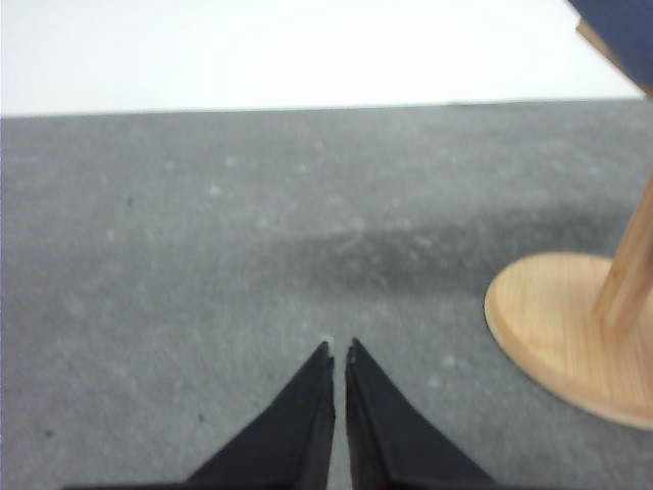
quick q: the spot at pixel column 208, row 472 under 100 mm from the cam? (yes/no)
Yes.
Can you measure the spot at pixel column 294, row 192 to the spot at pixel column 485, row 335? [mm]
248 mm.
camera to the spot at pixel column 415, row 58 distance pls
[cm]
71.7 cm.
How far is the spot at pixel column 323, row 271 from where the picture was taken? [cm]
35.8 cm.
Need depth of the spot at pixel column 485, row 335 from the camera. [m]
0.304 m.
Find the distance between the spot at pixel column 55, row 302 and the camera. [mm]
315 mm.
